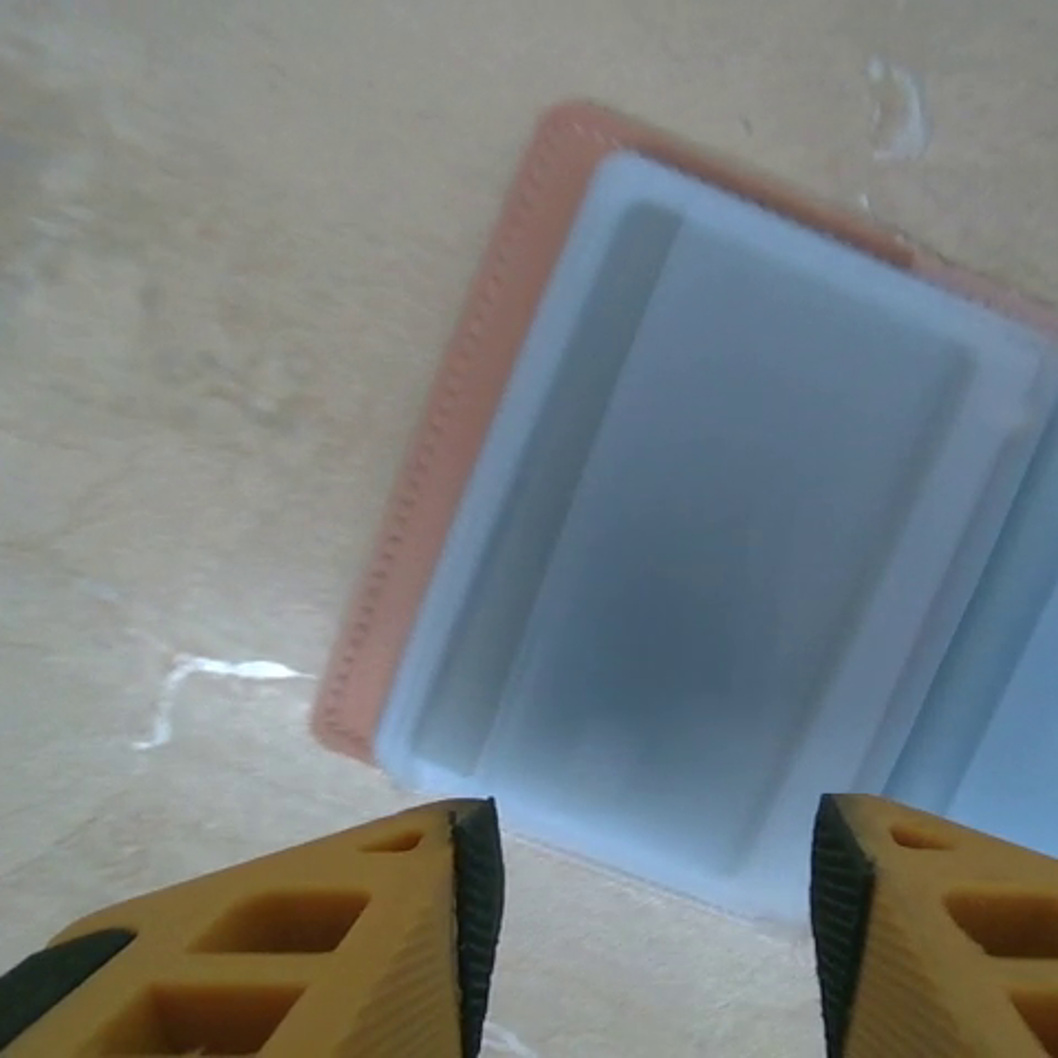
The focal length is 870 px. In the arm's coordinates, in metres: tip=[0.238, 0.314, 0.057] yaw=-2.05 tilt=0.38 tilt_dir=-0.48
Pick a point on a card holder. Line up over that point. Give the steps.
Card holder: pixel (834, 596)
Where the gripper would land: (660, 713)
Offset right in the picture ≈ 0.027 m
Offset up in the picture ≈ 0.019 m
Picture right, in the arm's axes = (cos(yaw), sin(yaw)) = (cos(-2.05), sin(-2.05)) = (-0.461, -0.887)
Picture up, in the arm's axes = (-sin(yaw), cos(yaw)) = (0.887, -0.461)
Move = offset right × picture right + offset up × picture up = 0.027 × (-0.461, -0.887) + 0.019 × (0.887, -0.461) = (0.004, -0.033) m
Target = tip + move = (0.238, 0.314) + (0.004, -0.033) = (0.242, 0.281) m
Length of the move = √(0.004² + (-0.033)²) = 0.033 m
Lined up to begin with (within 0.02 m)? 0.033 ≥ 0.02, so no
